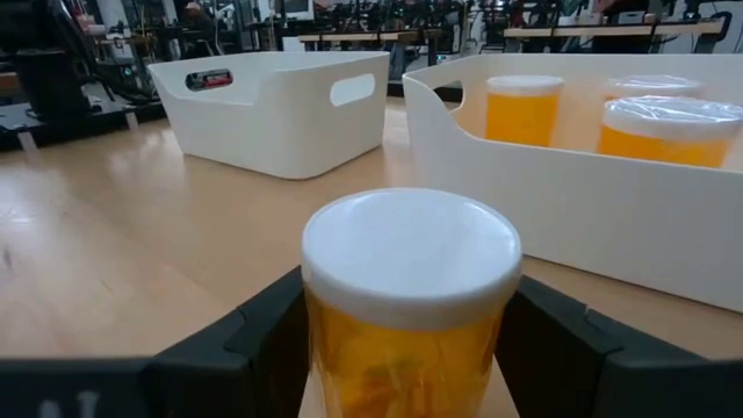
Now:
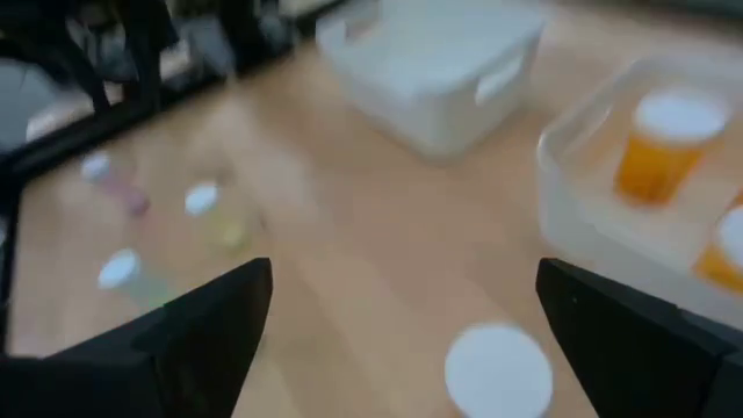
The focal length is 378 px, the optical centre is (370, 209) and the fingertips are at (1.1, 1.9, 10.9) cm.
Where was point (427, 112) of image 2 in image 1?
[277, 103]
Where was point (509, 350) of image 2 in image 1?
[412, 204]
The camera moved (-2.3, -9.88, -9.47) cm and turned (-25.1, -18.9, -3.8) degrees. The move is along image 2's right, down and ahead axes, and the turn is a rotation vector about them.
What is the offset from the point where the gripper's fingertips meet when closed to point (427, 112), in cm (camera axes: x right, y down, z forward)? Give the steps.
Same point in image 1: (277, 103)
Lens distortion: small
With the camera's turn undone = (277, 103) rotated by (25.1, 18.9, 3.8) degrees = (414, -115)
Shift in y = -115 - 112 = -227 px
Pixels from centre = -115 - 209 = -324 px
Depth = (focal length * move down - pixels from centre * move ahead) / shift = (378 * (-9.88) - (-324) * (-9.47)) / (-227) = (-3734.64 - 3068.28) / (-227) = -6802.92 / (-227) = 30.0 cm
Right of the camera = (x - centre x) * depth / focal length = (427 - 370) * 30.0 / 378 = 4.5 cm
Down from the camera = (y - centre y) * depth / focal length = (112 - 209) * 30.0 / 378 = -7.7 cm
Offset = (right, down, depth) - fingertips = (4.5, -7.7, 30.0) - (1.1, 1.9, 10.9) = (3.4, -9.6, 19.1) cm
If I closed now, would that point be between the fingertips? no
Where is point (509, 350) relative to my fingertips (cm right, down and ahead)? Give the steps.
Same point in image 1: (412, 204)
Lens distortion: small
With the camera's turn undone = (412, 204) rotated by (25.1, 18.9, 3.8) degrees = (571, 22)
Shift in y = 22 - 350 = -328 px
Pixels from centre = 22 - 209 = -187 px
Depth = (focal length * move down - pixels from centre * move ahead) / shift = (378 * (-9.88) - (-187) * (-9.47)) / (-328) = (-3734.64 - 1770.89) / (-328) = -5505.53 / (-328) = 16.8 cm
Right of the camera = (x - centre x) * depth / focal length = (509 - 370) * 16.8 / 378 = 6.2 cm
Down from the camera = (y - centre y) * depth / focal length = (350 - 209) * 16.8 / 378 = 6.3 cm
Offset = (right, down, depth) - fingertips = (6.2, 6.3, 16.8) - (1.1, 1.9, 10.9) = (5.1, 4.4, 5.9) cm
If I closed now, would that point be between the fingertips? no
